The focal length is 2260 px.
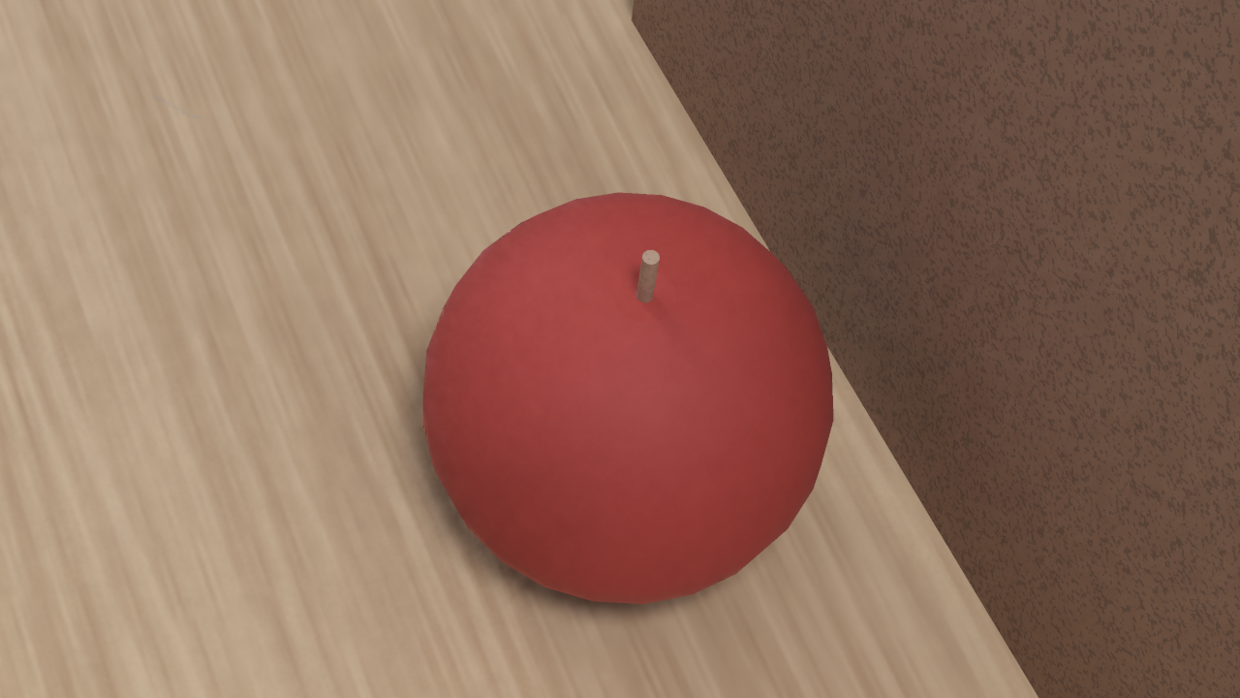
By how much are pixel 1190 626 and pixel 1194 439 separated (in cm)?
3.3

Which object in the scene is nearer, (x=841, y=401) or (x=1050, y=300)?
(x=1050, y=300)

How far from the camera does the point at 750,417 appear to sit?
330mm

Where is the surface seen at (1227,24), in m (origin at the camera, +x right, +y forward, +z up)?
(0.069, 0.256, 0.037)

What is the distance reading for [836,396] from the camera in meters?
0.39

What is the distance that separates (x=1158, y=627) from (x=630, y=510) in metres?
0.08

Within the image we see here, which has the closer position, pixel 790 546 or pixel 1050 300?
pixel 1050 300

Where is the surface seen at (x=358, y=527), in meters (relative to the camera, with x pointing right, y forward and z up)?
(-0.043, 0.374, -0.030)

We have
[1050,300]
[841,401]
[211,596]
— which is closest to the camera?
[1050,300]

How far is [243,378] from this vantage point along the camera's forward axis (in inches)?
15.22

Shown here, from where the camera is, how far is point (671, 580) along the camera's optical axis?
0.34m

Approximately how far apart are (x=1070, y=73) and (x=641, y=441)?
0.08 m

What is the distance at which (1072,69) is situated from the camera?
0.29 m

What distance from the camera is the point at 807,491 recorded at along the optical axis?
35.0cm

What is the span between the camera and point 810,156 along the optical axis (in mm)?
378

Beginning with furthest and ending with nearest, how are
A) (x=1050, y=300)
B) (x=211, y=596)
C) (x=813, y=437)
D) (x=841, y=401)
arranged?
(x=841, y=401), (x=211, y=596), (x=813, y=437), (x=1050, y=300)

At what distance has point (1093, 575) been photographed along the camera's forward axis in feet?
1.10

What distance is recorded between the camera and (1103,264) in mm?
300

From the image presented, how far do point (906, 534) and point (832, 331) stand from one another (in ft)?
0.13

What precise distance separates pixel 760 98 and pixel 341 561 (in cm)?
10.6

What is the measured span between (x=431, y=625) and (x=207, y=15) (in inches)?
5.23

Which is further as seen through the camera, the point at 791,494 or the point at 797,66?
the point at 797,66

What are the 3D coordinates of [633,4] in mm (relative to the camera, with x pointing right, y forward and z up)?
(3, 437, 67)
